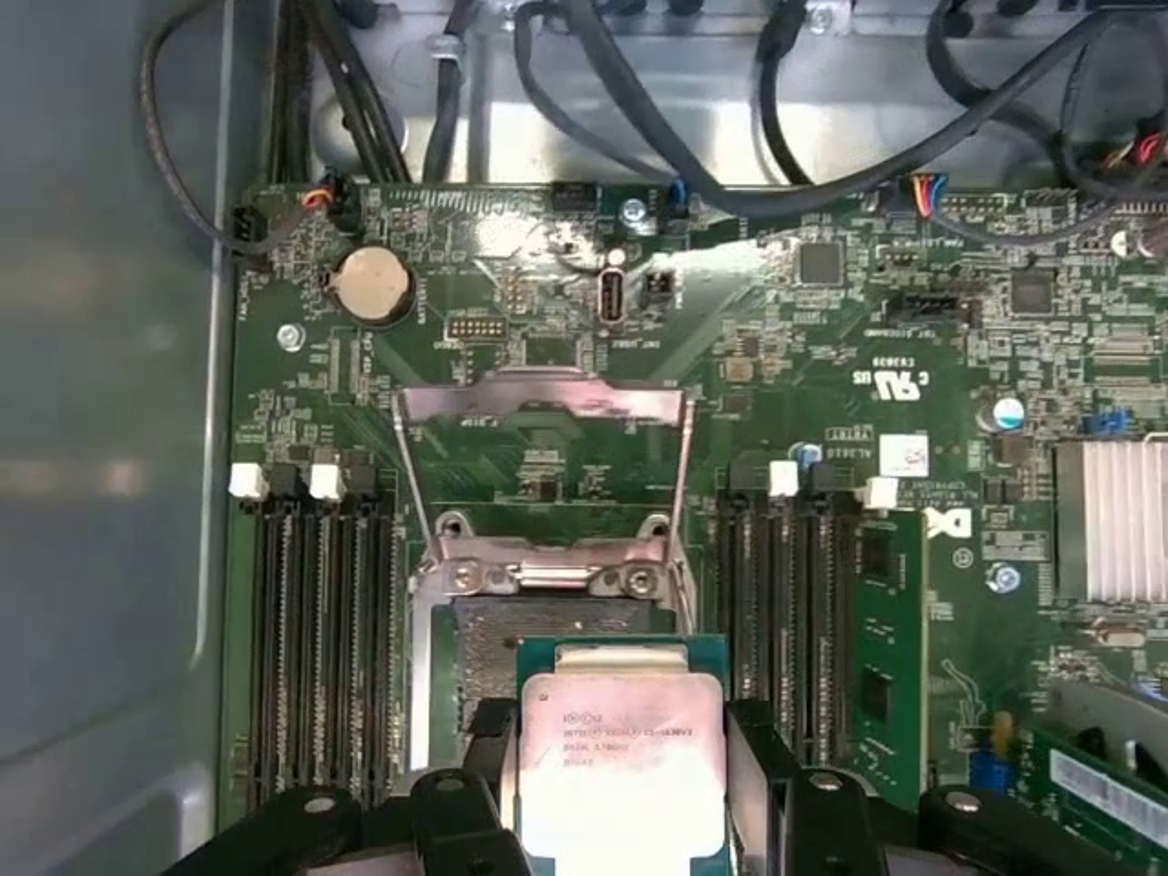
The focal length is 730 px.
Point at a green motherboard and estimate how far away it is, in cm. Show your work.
Location: (849, 342)
Edges: (234, 503), (1057, 503)
Size in the image = 1057 - 234 = 823 px
Physical size: about 21.8 cm
Depth = focal length * physical size / size in the image = 730 * 21.8 / 823 = 19.3 cm
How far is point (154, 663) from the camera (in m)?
0.170
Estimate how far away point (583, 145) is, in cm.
21.6
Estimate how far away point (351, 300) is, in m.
0.195
